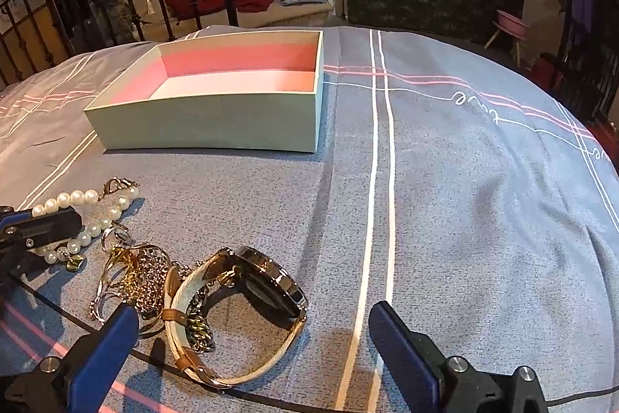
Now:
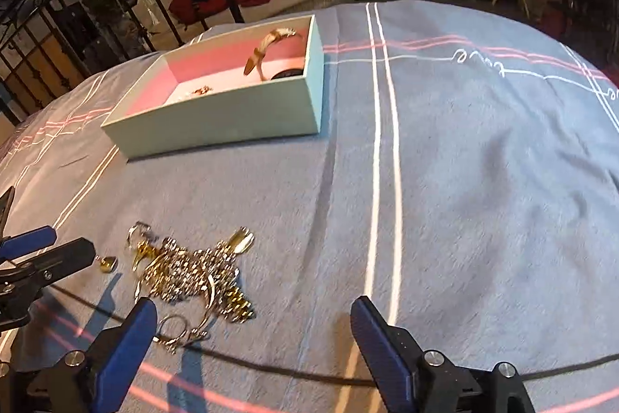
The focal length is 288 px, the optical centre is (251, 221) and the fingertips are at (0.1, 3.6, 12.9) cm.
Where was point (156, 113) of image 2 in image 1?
[144, 105]
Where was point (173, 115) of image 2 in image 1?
[161, 110]
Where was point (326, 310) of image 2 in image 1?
[315, 340]
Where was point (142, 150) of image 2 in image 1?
[123, 142]
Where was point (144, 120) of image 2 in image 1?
[130, 110]
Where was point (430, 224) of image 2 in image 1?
[422, 262]
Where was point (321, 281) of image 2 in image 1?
[311, 309]
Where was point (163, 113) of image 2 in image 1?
[150, 106]
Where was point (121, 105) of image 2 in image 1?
[108, 91]
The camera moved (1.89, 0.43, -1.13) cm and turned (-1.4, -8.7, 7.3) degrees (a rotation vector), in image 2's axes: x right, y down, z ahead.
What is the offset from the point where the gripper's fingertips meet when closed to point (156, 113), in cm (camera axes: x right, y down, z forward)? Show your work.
Match in image 1: (144, 105)
Lens distortion: too large to triangulate
Estimated depth ≈ 21.8 cm
Right of the camera ≈ -7.9 cm
Down from the camera ≈ -9.0 cm
Offset = (right, down, depth) - fingertips = (-7.9, -9.0, 21.8) - (0.1, 3.6, 12.9) = (-8.0, -12.6, 8.9) cm
Between the fingers? no
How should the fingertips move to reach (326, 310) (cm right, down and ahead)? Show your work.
Match in image 1: (315, 340)
Lens distortion: small
With the camera's turn undone = (315, 340) rotated by (1.4, 8.7, -7.3) degrees = (377, 325)
Shift in x = 377 - 326 = 51 px
Pixels from centre = 377 - 251 = 126 px
Depth = (focal length · move right - pixels from centre · move ahead) / shift = (288 · 1.89 - 126 · (-1.13)) / 51 = (544.32 - (-142.38)) / 51 = 686.7 / 51 = 13.5 cm
Right of the camera ≈ 3.7 cm
Down from the camera ≈ 4.4 cm
Offset = (right, down, depth) - fingertips = (3.7, 4.4, 13.5) - (0.1, 3.6, 12.9) = (3.6, 0.8, 0.6) cm
Between the fingers? maybe
